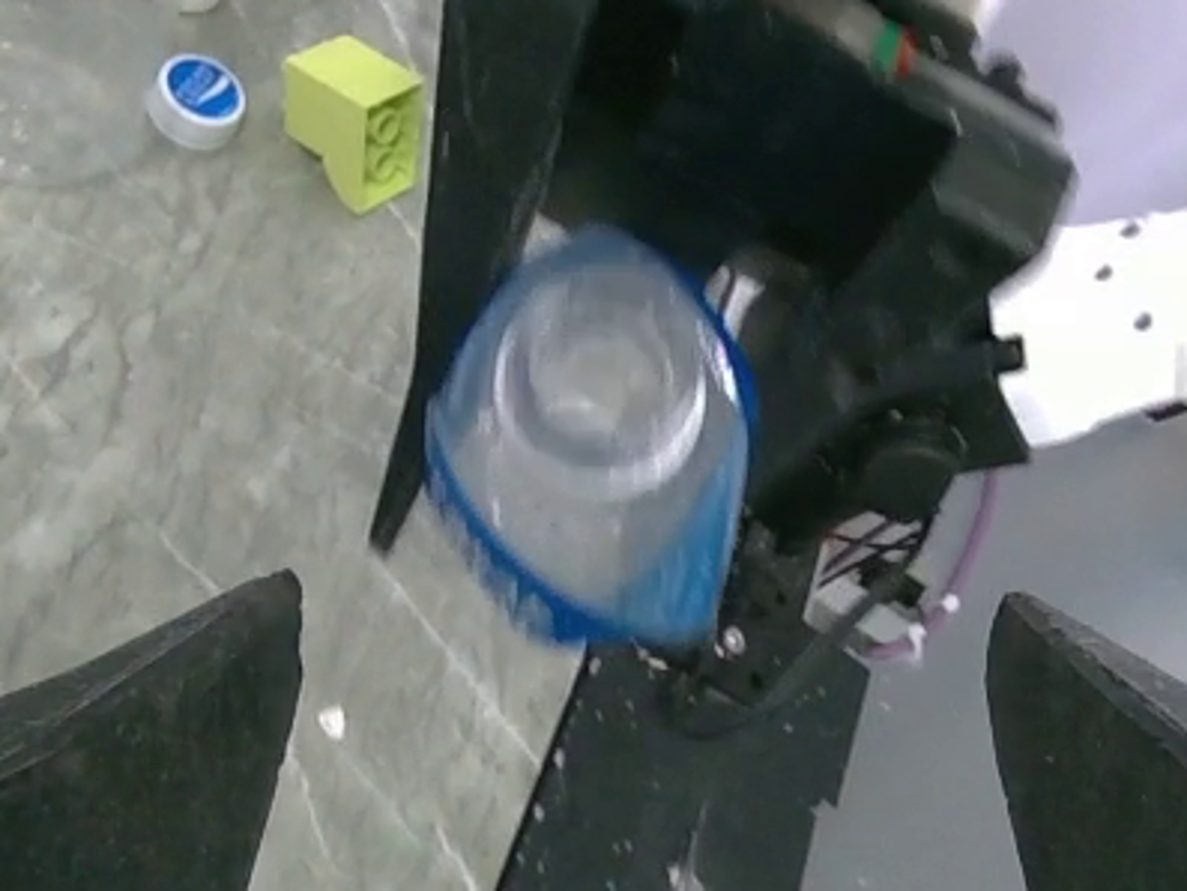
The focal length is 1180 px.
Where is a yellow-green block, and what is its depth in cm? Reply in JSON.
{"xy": [357, 106], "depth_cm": 41.3}
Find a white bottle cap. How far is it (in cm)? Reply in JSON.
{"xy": [198, 100], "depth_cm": 40.8}
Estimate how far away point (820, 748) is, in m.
0.481
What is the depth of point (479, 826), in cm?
38.8
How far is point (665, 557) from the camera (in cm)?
19.1
